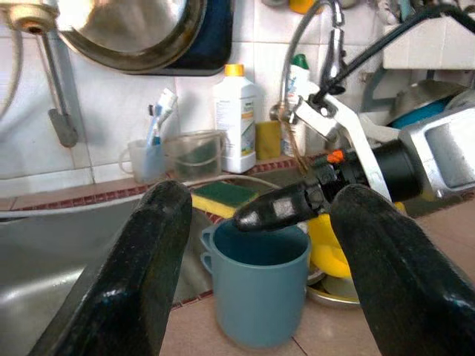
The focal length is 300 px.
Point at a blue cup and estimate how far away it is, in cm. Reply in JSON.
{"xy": [257, 268], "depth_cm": 21.3}
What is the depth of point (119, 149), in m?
0.620
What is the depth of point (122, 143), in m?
0.619
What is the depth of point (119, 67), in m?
0.540
